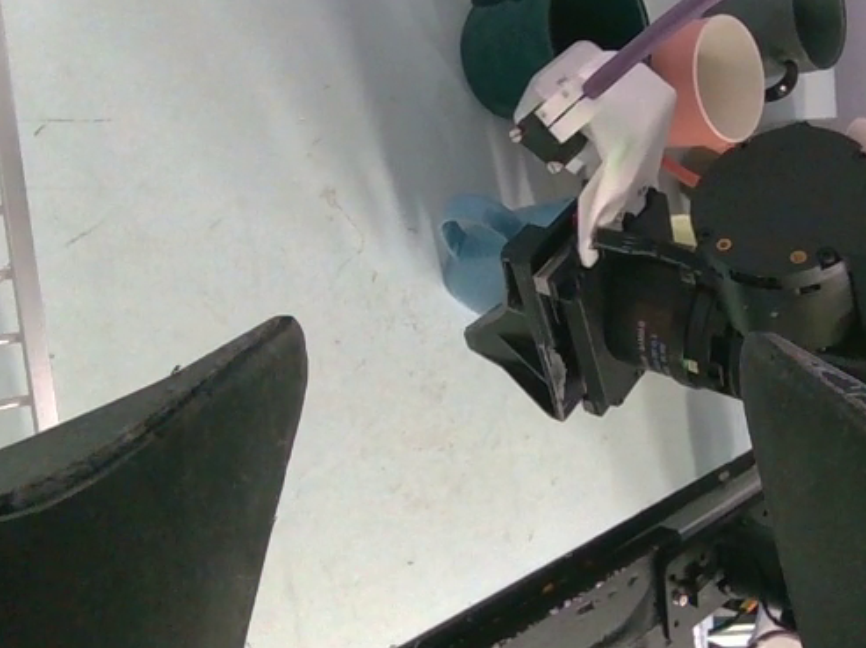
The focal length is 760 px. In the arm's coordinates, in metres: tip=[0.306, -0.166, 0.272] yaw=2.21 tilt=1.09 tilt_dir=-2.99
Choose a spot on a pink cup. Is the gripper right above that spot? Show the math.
Pink cup: pixel (707, 58)
Spot straight below the gripper: (138, 307)
Gap right in the image ≈ 0.319 m
Gap up in the image ≈ 0.156 m
Image right, in the arm's axes = (cos(yaw), sin(yaw)) = (cos(2.21), sin(2.21)) = (-0.597, 0.803)
Image up, in the arm's axes = (-sin(yaw), cos(yaw)) = (-0.803, -0.597)
Move = gap right · image right + gap up · image up = 0.319 · (-0.597, 0.803) + 0.156 · (-0.803, -0.597) = (-0.316, 0.163) m
Goal = tip + move = (0.306, -0.166) + (-0.316, 0.163) = (-0.010, -0.003) m
Distance to move = √((-0.316)² + 0.163²) = 0.356 m
Lined up (within 0.02 m)? 0.356 ≥ 0.02, so no
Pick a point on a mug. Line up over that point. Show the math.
Mug: pixel (571, 2)
Spot straight below the gripper: (138, 307)
Gap right in the image ≈ 0.226 m
Gap up in the image ≈ 0.181 m
Image right, in the arm's axes = (cos(yaw), sin(yaw)) = (cos(2.21), sin(2.21)) = (-0.597, 0.803)
Image up, in the arm's axes = (-sin(yaw), cos(yaw)) = (-0.803, -0.597)
Move = gap right · image right + gap up · image up = 0.226 · (-0.597, 0.803) + 0.181 · (-0.803, -0.597) = (-0.280, 0.073) m
Goal = tip + move = (0.306, -0.166) + (-0.280, 0.073) = (0.026, -0.093) m
Distance to move = √((-0.280)² + 0.073²) = 0.289 m
Already lined up (within 0.02 m)? 0.289 ≥ 0.02, so no
